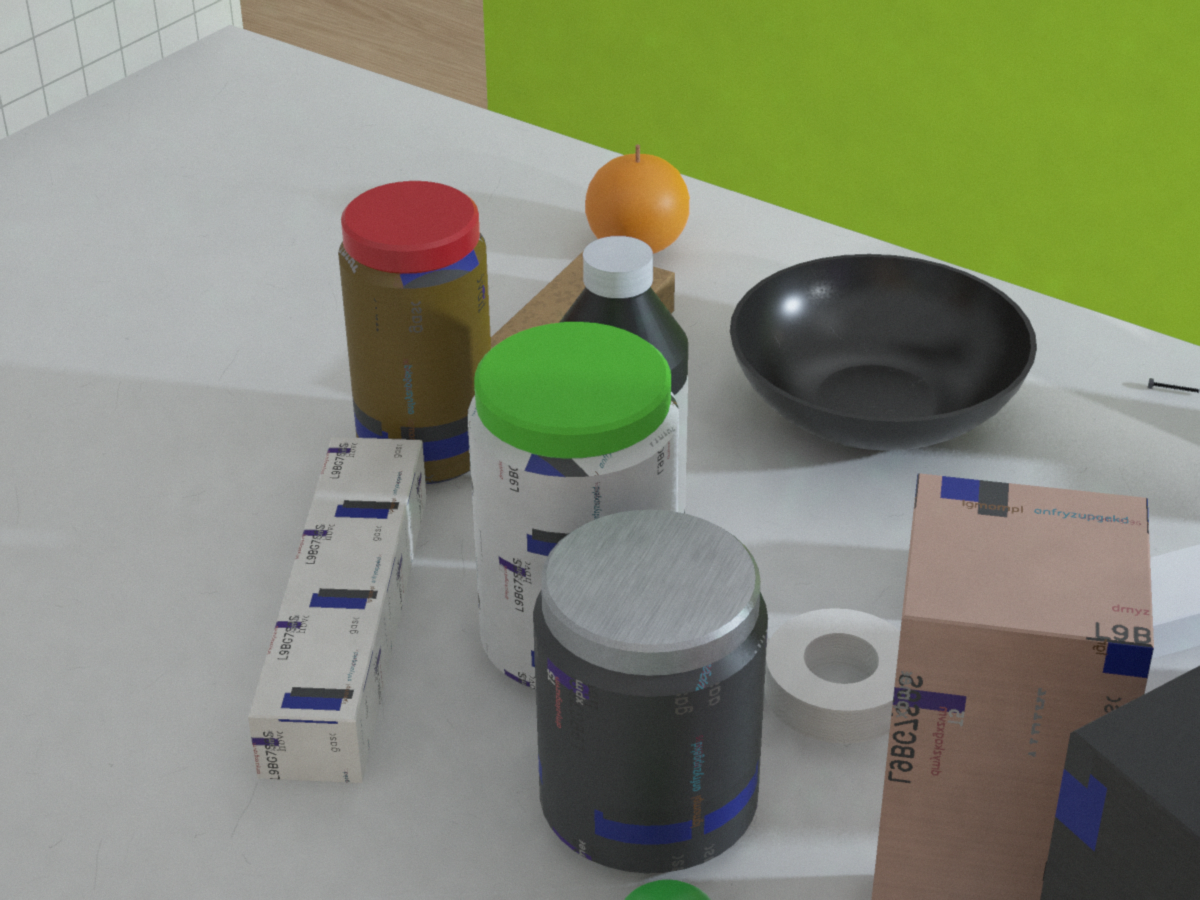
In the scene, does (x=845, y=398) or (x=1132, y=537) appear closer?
(x=1132, y=537)

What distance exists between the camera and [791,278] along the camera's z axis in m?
1.065

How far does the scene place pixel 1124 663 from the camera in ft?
1.988

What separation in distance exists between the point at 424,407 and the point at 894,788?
14.69 inches

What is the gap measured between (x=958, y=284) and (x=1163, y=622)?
255 mm

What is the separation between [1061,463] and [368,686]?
0.375 metres

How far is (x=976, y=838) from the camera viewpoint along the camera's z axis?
661 millimetres

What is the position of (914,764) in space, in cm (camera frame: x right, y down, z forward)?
(10.1, 10.1, 64.7)

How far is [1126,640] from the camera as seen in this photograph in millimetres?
602

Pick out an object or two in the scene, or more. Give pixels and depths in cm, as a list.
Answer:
- bolt (1170, 386): 104.6 cm
- jar (415, 317): 92.5 cm

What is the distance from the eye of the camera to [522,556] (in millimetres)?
822

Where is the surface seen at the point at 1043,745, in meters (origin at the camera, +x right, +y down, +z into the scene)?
(0.139, 0.092, 0.632)

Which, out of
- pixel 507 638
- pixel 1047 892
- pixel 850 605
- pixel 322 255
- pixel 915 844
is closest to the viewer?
pixel 1047 892

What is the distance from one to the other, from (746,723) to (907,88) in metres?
0.828

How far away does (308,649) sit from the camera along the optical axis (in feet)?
2.757

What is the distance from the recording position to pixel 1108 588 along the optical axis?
0.621m

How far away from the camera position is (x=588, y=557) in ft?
2.482
